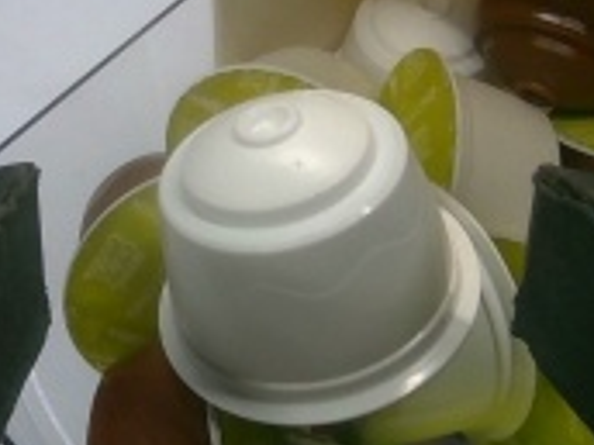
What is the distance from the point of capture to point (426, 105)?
6.00 inches

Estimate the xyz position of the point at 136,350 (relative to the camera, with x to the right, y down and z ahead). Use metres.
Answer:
(-0.029, 0.023, 0.134)

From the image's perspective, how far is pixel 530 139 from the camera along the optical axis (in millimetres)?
154

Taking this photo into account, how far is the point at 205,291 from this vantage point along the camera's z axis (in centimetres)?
10.1

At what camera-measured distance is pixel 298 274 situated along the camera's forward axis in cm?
9.7

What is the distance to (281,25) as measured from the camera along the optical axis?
18.2 cm

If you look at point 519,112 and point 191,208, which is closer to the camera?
point 191,208

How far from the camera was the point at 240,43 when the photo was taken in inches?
6.83

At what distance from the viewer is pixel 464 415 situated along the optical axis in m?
0.102

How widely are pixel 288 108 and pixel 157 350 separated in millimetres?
58

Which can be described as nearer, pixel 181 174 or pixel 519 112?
pixel 181 174

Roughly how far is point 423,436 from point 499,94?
0.082 metres

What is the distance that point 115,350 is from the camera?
0.449 feet

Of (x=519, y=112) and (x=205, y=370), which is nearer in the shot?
(x=205, y=370)

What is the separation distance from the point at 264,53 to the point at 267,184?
0.281ft

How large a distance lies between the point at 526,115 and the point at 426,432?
0.256 ft

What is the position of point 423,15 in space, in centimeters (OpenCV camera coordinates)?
(3.0, -4.9, 17.9)

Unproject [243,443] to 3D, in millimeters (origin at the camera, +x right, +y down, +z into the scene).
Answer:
(-7, 29, 101)

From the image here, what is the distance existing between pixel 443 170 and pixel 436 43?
0.155 feet

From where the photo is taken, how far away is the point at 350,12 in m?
0.197

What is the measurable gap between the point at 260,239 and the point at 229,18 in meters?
0.088
